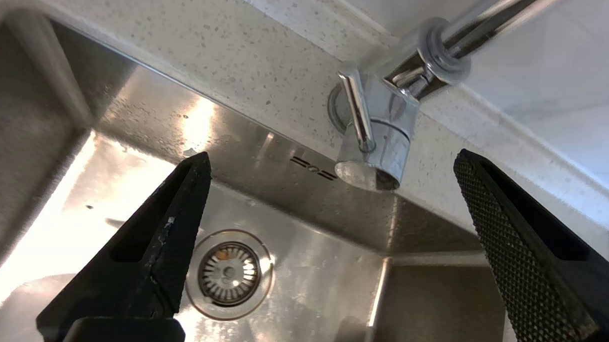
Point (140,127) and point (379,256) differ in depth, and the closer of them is point (140,127).
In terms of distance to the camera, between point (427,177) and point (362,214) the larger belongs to point (362,214).
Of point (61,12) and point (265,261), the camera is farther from point (265,261).
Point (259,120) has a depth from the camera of 11.4 inches.
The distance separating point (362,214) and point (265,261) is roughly 6.5 inches.
